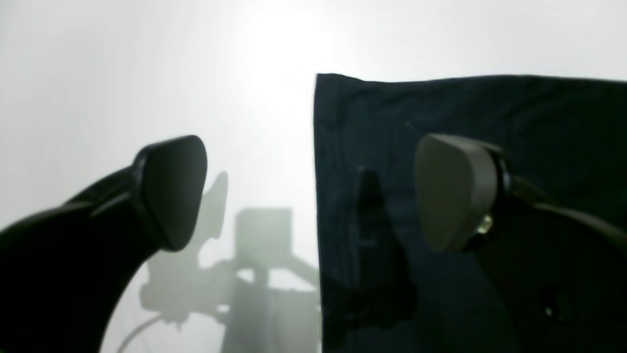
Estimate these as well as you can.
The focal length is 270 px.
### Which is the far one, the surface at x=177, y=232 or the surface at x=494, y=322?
the surface at x=494, y=322

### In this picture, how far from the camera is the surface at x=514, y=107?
204 millimetres

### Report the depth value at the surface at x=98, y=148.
212 millimetres

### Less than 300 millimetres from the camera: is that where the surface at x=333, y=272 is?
yes

